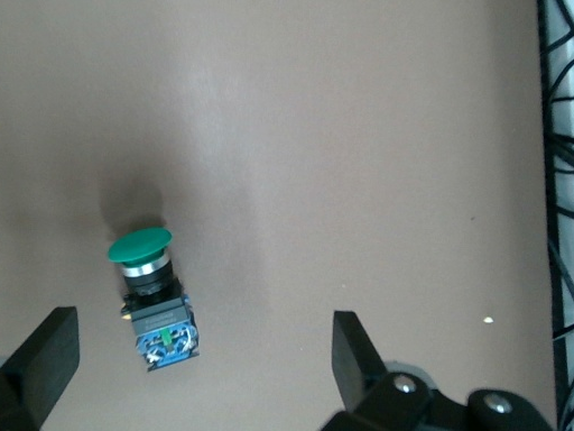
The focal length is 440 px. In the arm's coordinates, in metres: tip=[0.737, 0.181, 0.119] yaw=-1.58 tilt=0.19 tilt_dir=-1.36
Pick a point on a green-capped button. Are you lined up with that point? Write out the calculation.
Green-capped button: pixel (141, 246)
Spot straight below the gripper: (184, 242)
Error right in the picture ≈ -0.027 m
Error up in the picture ≈ 0.007 m
Picture right, in the arm's axes = (cos(yaw), sin(yaw)) = (cos(-1.58), sin(-1.58)) = (-0.009, -1.000)
Picture up, in the arm's axes = (-sin(yaw), cos(yaw)) = (1.000, -0.009)
Move = error right * picture right + error up * picture up = -0.027 * (-0.009, -1.000) + 0.007 * (1.000, -0.009) = (0.007, 0.027) m
Goal = tip + move = (0.737, 0.181) + (0.007, 0.027) = (0.744, 0.208) m
Length of the move = sqrt(0.007^2 + 0.027^2) = 0.028 m
Lined up (within 0.02 m)? 0.028 >= 0.02, so no
